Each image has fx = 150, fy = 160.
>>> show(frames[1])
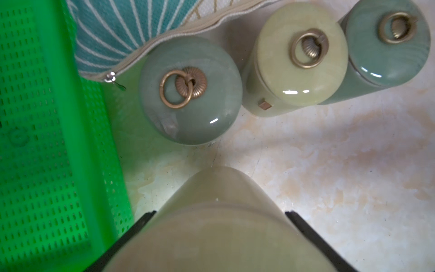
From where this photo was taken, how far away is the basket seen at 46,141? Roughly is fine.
about 176 mm
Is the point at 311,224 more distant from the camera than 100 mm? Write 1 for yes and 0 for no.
1
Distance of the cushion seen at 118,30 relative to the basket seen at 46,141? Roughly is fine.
about 178 mm
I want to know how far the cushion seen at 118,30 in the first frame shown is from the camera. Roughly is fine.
about 88 mm
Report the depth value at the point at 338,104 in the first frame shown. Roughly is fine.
about 218 mm
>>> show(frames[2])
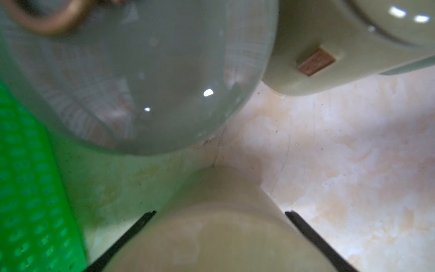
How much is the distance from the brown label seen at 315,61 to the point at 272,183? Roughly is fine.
about 92 mm
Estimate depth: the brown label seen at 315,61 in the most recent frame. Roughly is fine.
about 71 mm
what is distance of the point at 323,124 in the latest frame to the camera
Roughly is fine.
about 130 mm
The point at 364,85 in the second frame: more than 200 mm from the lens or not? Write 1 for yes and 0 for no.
0
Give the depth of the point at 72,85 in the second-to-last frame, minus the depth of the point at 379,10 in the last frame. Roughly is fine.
54 mm
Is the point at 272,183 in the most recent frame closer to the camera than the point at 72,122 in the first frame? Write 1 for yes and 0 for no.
0
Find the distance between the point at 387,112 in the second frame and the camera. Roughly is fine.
about 133 mm
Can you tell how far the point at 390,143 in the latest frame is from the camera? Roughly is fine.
about 135 mm
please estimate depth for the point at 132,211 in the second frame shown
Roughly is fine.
about 123 mm
